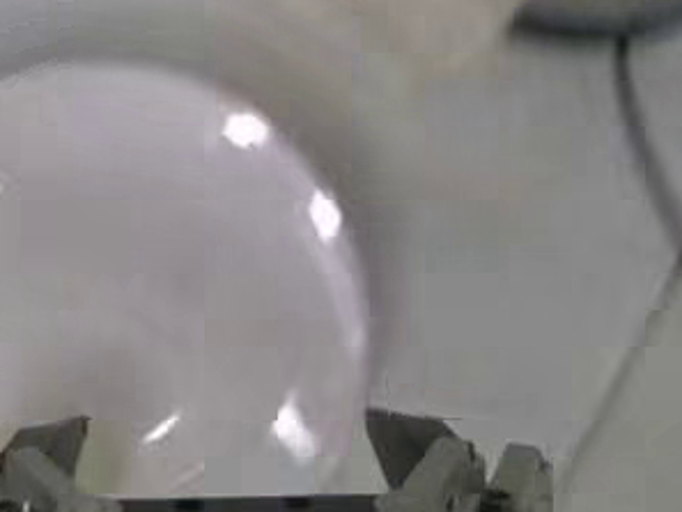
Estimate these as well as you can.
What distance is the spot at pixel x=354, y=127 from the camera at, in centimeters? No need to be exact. 48 cm
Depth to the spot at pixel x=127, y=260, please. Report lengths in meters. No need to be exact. 0.43 m
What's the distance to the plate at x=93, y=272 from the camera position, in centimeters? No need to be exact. 43 cm
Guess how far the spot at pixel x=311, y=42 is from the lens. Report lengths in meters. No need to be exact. 0.47 m
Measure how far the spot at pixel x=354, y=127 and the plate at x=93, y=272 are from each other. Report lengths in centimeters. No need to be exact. 18 cm
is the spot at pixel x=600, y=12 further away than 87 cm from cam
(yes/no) no
